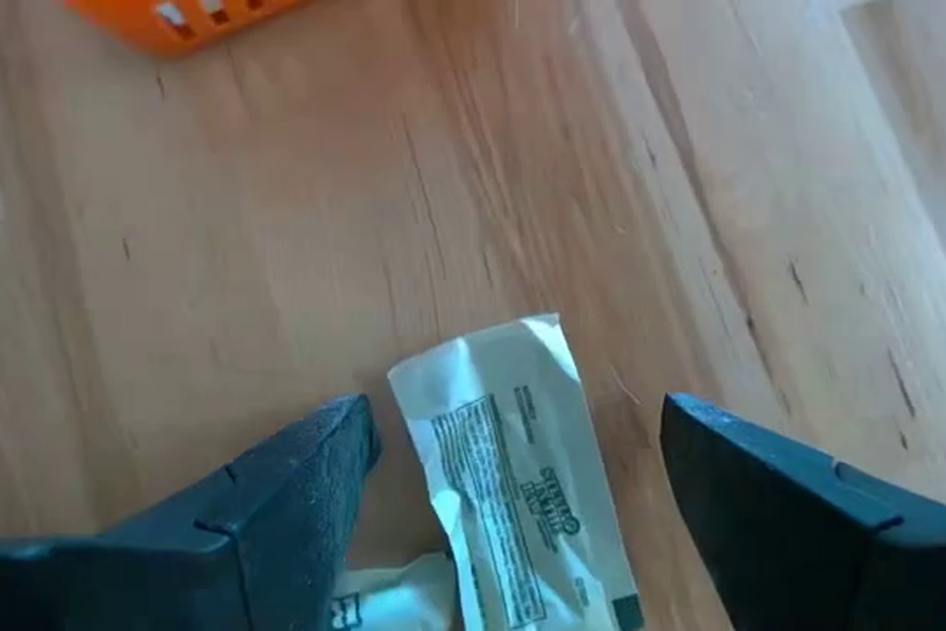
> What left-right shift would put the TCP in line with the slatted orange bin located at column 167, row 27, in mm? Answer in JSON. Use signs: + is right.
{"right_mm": -64}
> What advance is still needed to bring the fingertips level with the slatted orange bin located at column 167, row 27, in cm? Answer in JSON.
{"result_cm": 1.7}
